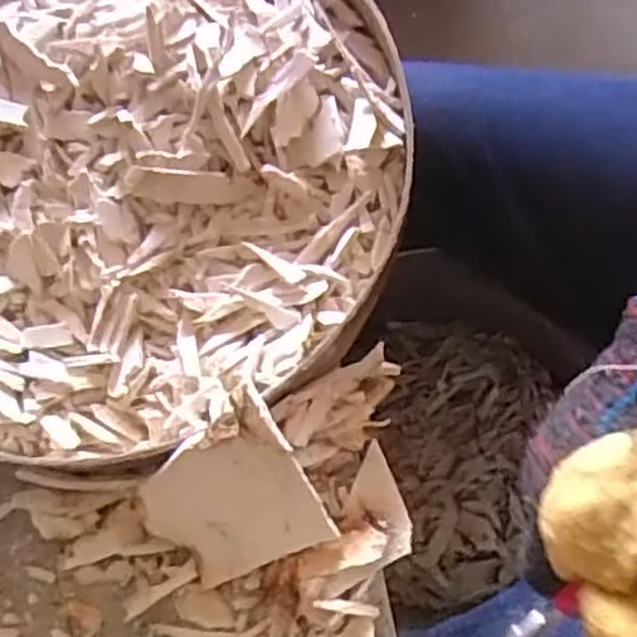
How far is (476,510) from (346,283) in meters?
0.408

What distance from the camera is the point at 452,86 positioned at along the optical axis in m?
0.483

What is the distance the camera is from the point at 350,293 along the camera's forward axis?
0.390 meters

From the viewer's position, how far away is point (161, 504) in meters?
0.363

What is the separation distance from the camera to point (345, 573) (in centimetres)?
36.3

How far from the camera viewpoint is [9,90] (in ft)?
1.366

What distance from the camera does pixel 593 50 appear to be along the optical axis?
0.989 m

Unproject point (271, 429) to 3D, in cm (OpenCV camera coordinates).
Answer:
(-1.9, 4.6, 34.4)

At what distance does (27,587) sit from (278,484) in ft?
0.451

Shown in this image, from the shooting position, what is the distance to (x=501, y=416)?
0.741 meters

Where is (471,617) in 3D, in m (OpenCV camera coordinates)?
(0.088, 0.168, 0.464)

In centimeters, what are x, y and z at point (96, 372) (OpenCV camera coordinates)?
(-10.4, 2.4, 39.2)

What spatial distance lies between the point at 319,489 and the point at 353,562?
35 mm

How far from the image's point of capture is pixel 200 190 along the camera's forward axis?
39.5 cm

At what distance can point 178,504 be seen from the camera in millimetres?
363

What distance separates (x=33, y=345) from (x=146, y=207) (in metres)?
0.086
